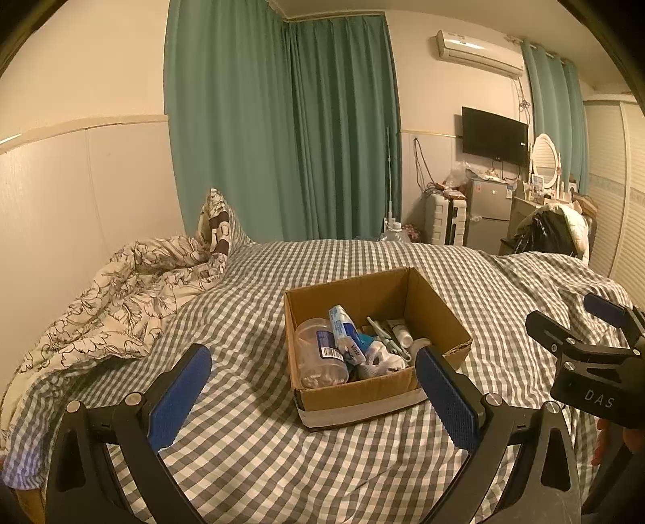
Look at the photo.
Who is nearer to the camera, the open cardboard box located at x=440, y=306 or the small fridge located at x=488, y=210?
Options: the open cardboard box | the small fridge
the open cardboard box
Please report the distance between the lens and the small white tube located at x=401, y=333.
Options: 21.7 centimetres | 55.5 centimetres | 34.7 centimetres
34.7 centimetres
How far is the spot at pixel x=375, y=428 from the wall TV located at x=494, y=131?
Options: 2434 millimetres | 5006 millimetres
2434 millimetres
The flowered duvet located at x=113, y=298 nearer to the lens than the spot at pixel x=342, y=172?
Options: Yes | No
Yes
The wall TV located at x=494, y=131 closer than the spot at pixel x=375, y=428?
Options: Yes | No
No
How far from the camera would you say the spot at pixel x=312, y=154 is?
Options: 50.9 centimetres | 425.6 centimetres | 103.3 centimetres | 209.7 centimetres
209.7 centimetres
